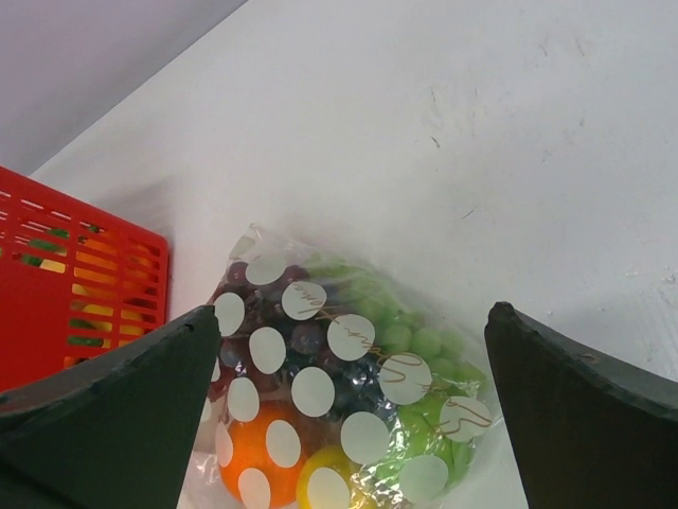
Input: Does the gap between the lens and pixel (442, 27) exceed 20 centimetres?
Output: Yep.
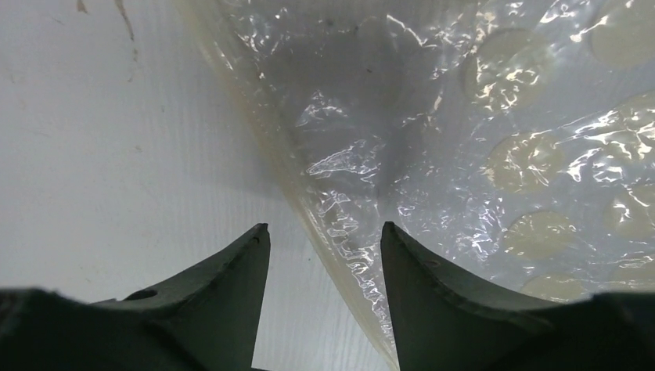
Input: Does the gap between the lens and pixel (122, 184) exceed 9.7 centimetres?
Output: Yep.
